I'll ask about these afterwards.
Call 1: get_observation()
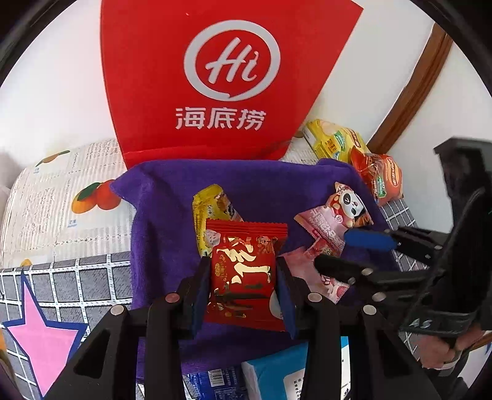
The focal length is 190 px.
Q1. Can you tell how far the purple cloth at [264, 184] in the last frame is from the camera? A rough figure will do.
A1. 25cm.

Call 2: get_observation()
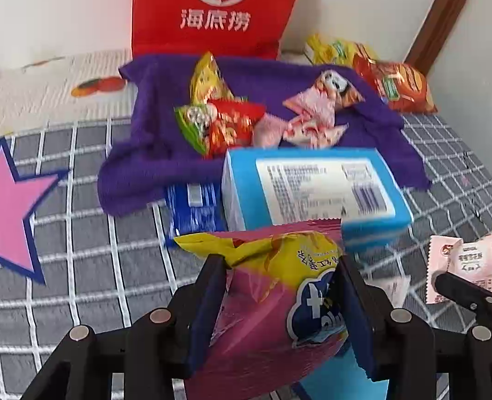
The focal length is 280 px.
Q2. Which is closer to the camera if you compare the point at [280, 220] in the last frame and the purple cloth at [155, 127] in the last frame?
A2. The point at [280, 220] in the last frame.

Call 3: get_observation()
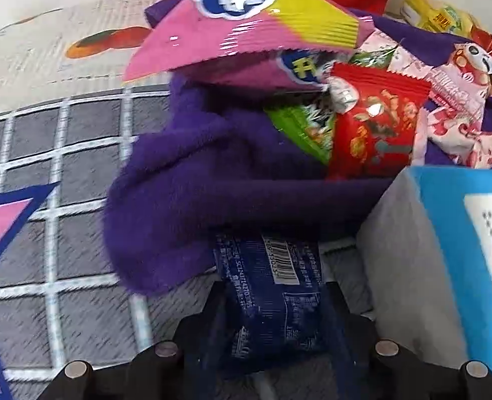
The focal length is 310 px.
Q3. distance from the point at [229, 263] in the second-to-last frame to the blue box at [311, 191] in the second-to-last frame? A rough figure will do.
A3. 12cm.

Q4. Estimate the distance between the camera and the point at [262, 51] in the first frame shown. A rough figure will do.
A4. 12cm.

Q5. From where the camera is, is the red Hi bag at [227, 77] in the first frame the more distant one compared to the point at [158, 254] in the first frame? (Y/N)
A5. N.

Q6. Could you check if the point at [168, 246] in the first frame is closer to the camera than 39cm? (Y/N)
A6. Y.

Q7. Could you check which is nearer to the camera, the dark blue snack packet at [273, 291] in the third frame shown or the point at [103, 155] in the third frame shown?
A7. The dark blue snack packet at [273, 291] in the third frame shown.

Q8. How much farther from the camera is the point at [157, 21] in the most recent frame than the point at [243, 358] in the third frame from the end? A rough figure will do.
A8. 8cm.

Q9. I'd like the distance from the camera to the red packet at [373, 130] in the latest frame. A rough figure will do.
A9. 13cm.

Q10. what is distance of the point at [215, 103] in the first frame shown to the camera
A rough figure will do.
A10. 16cm.

